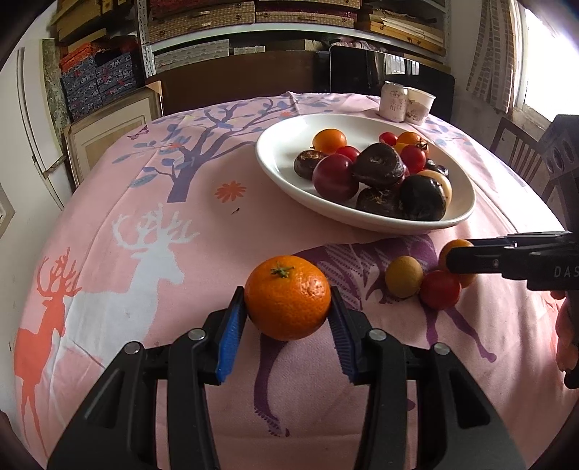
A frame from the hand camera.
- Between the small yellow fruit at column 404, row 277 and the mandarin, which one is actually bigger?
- The mandarin.
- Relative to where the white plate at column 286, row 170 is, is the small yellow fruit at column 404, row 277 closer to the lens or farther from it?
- Closer.
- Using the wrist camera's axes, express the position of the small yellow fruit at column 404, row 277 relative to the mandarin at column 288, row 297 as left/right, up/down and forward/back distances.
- Right: 7.8cm; up: 0.1cm; forward: 3.6cm.
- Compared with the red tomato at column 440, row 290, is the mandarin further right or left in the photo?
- Left.
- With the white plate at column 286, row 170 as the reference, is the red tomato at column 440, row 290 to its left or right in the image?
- Right.
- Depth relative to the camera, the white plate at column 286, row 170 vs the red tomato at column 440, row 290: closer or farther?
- Farther.
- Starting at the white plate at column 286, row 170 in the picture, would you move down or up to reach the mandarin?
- Down.
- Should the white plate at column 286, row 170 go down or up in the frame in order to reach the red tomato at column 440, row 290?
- Down.
